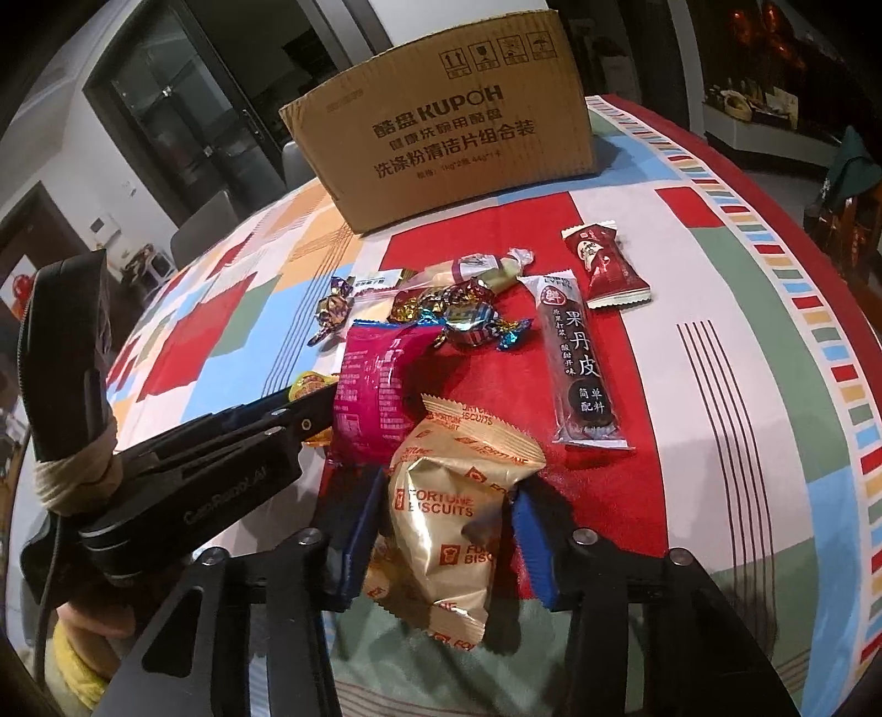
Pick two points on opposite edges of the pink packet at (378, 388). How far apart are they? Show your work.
Physical size ≈ 6.7 cm
Endpoints: (358, 462), (397, 323)
Size in the image = √((397 - 358)² + (462 - 323)²) = 144 px
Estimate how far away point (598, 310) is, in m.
0.158
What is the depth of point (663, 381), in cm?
12.5
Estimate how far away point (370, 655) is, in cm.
10.3
